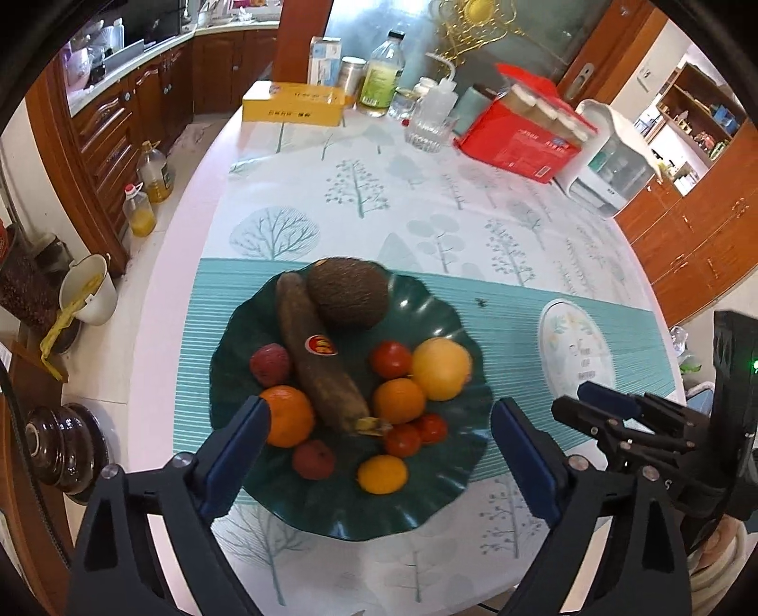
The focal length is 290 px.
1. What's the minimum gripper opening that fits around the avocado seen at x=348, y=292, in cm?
7 cm.
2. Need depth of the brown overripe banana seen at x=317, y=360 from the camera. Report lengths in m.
0.21 m.
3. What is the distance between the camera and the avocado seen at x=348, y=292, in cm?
22 cm.
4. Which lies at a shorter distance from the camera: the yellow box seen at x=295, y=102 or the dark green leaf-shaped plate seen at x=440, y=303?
The dark green leaf-shaped plate.
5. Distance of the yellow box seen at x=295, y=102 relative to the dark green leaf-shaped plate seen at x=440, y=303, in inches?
17 in.
